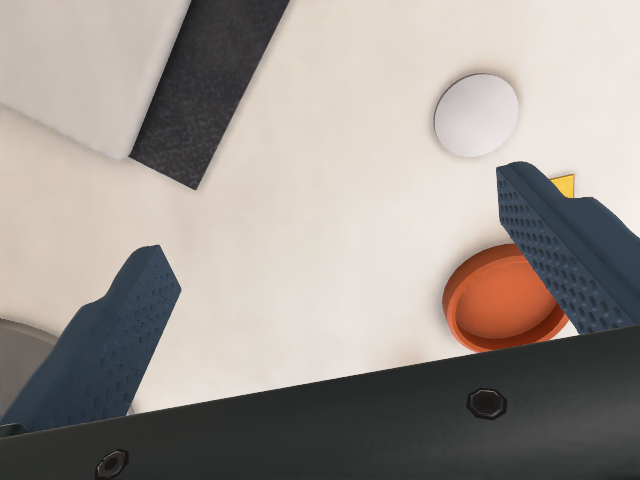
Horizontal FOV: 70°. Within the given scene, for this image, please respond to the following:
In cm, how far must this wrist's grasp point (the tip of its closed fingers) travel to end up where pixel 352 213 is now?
27.8

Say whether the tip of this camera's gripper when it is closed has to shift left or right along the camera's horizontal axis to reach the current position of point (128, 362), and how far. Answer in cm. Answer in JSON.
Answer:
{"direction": "left", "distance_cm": 5.4}

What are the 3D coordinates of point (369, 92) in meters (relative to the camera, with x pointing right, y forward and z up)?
(0.040, 0.374, 0.120)

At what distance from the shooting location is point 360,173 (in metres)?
0.409

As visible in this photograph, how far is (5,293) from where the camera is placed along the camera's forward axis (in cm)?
47.6

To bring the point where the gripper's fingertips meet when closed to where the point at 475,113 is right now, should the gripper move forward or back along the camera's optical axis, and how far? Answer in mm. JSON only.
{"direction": "forward", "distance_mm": 225}

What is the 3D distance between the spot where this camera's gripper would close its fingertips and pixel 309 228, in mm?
285

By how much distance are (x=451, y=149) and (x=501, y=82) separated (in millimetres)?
64

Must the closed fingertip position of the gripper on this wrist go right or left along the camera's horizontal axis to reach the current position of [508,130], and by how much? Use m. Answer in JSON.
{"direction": "right", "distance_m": 0.155}

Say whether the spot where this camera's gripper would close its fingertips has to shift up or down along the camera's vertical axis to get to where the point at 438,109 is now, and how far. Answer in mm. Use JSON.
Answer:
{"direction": "up", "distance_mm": 104}

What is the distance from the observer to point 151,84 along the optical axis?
348mm

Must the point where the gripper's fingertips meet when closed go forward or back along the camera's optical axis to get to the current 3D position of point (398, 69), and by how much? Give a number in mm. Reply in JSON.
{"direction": "forward", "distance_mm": 212}

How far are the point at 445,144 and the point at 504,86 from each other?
6.3 centimetres

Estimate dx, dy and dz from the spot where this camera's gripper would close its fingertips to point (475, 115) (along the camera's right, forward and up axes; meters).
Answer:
(0.126, 0.225, 0.100)

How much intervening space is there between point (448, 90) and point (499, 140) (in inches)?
2.51

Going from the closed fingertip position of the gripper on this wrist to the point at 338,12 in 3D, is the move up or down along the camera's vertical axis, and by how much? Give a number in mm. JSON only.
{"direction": "up", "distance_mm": 168}

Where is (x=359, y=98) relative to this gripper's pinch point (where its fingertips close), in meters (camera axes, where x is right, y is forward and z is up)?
(0.030, 0.224, 0.113)

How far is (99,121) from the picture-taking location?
1.175ft

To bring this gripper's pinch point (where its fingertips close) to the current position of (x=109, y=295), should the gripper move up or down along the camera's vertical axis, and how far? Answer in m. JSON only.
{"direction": "down", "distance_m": 0.018}

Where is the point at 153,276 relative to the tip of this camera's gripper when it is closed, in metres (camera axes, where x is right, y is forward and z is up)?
(-0.055, -0.007, -0.014)
